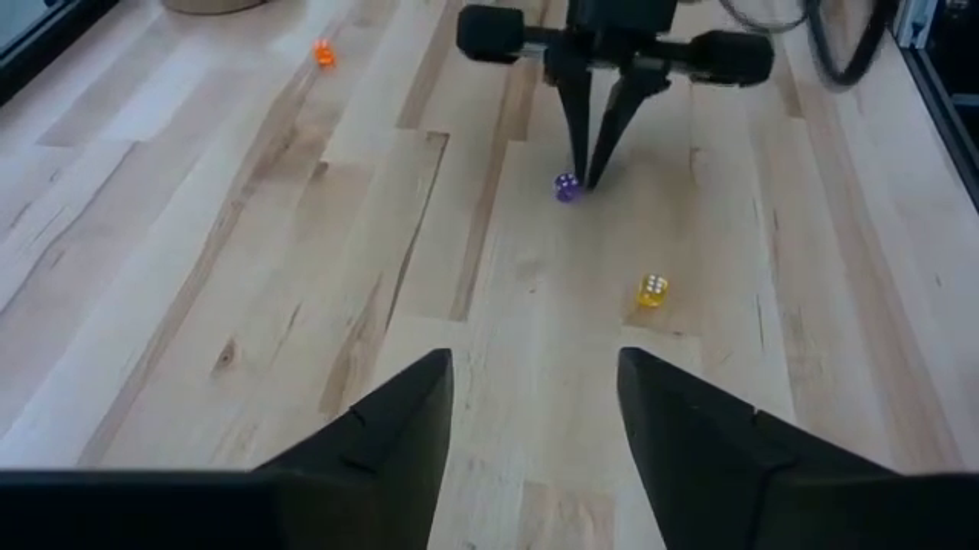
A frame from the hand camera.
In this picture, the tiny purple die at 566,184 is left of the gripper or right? right
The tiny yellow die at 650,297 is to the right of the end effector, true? yes
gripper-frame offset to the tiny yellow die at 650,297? right by 7.9 cm, down by 5.1 cm and forward by 16.8 cm
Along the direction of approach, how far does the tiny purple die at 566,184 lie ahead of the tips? 23.8 cm
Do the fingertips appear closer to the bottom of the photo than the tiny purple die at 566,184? yes
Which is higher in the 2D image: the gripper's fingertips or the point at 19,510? the gripper's fingertips
